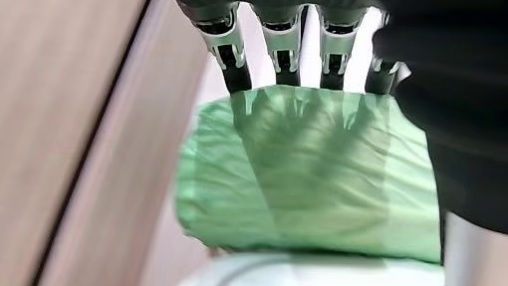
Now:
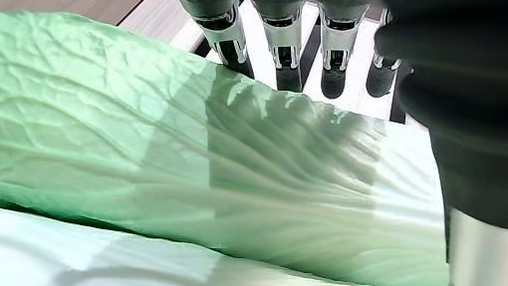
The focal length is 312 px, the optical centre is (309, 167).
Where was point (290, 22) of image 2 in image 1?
on the gripper
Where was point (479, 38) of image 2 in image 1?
on the gripper
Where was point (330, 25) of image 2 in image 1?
on the gripper
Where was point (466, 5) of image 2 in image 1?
on the gripper
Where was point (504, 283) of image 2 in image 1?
on the gripper
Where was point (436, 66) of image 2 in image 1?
on the gripper
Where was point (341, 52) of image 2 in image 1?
on the gripper
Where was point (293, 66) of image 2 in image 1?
on the gripper
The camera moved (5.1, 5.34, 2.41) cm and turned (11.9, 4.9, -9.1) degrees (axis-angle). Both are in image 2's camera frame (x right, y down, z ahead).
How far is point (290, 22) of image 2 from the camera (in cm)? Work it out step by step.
In image 1: it moves with the camera, so can't triangulate
Estimated depth ≈ 12.4 cm
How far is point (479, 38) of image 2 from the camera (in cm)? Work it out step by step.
In image 1: it moves with the camera, so can't triangulate
Estimated depth ≈ 4.3 cm
